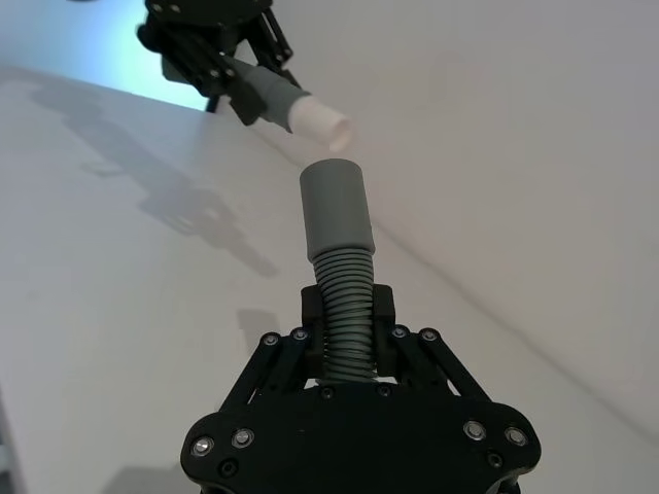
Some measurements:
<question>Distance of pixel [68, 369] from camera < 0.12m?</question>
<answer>no</answer>
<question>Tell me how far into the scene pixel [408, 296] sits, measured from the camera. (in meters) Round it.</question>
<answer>Depth: 0.47m.</answer>
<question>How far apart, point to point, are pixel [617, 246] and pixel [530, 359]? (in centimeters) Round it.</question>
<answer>approx 16cm</answer>
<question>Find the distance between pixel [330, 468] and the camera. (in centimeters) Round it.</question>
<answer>Maybe 10cm.</answer>
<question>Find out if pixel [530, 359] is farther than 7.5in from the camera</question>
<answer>yes</answer>
